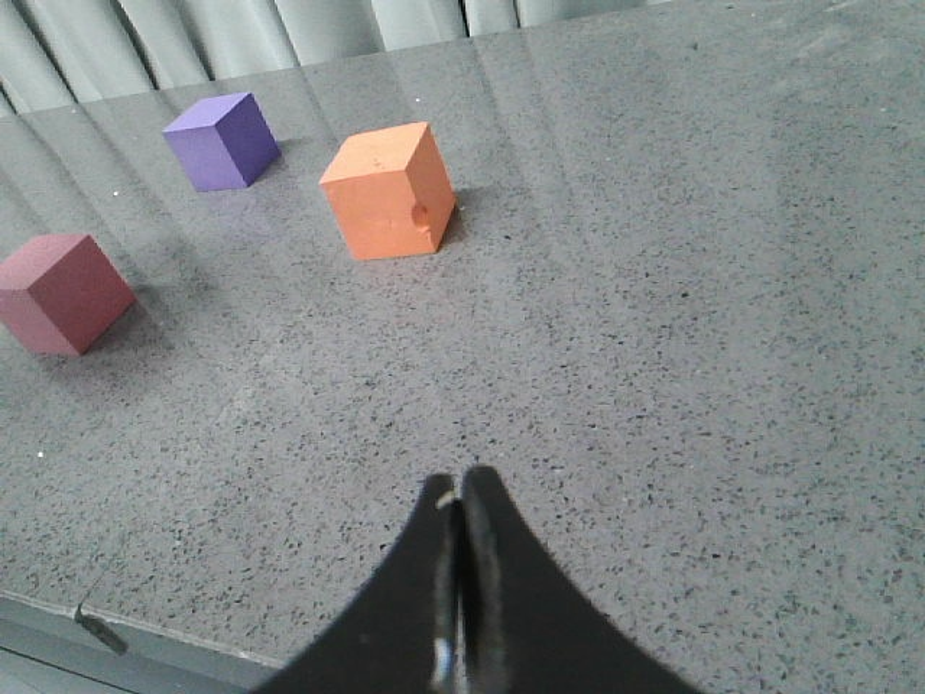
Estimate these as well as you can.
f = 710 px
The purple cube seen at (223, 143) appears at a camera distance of 59.4 cm.
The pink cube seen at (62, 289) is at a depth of 47.0 cm.
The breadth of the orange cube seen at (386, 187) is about 7.9 cm.
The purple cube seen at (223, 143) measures 8.2 cm across.
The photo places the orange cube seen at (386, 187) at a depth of 43.0 cm.
